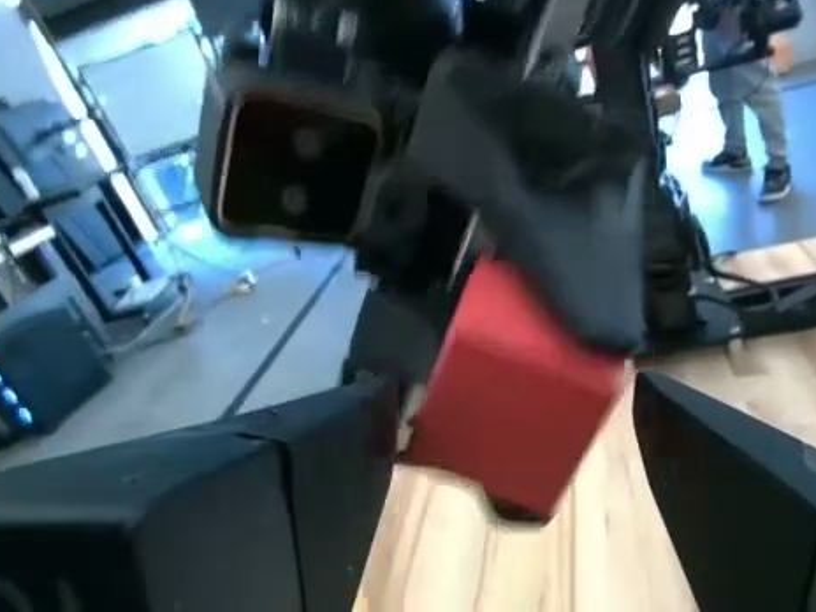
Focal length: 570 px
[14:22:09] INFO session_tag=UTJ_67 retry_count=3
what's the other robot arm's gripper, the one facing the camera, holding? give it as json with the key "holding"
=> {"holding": "red block"}
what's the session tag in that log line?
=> the session tag is UTJ_67.
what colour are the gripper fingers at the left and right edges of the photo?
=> black
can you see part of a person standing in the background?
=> yes, their legs and shoes
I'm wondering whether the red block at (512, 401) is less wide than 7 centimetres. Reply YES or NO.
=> YES
